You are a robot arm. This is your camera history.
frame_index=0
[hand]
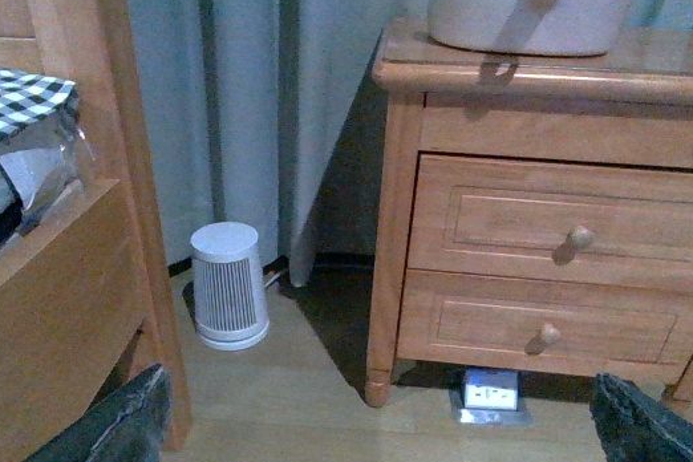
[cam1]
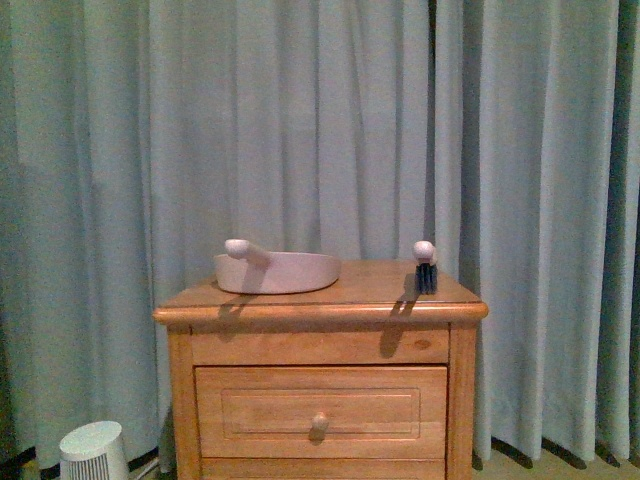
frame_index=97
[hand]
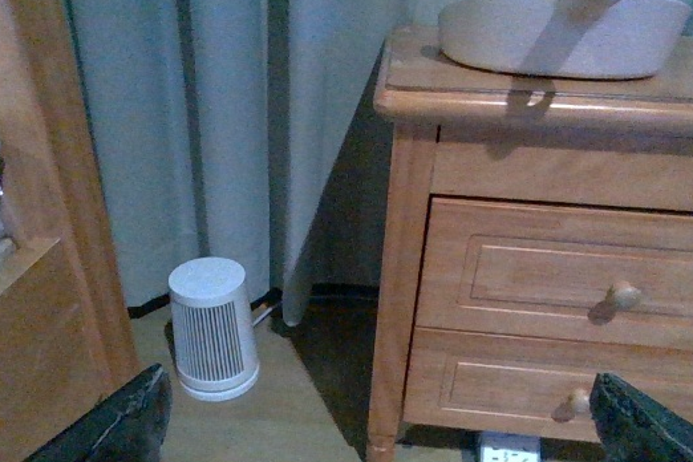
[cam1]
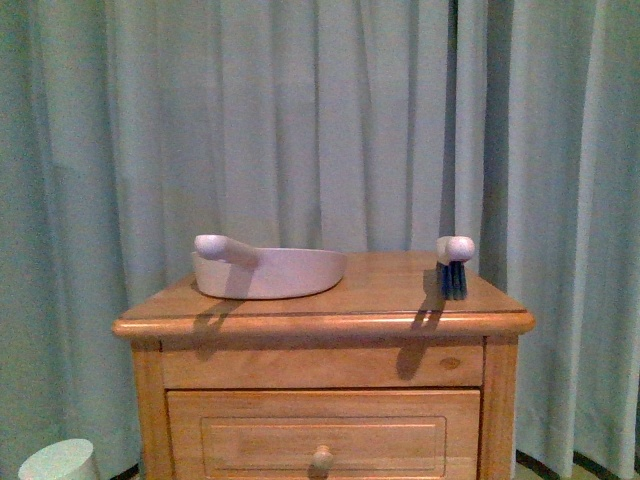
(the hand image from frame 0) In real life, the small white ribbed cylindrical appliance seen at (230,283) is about 0.23 m long.
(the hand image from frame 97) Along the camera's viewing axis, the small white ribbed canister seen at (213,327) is 0.78 m out.
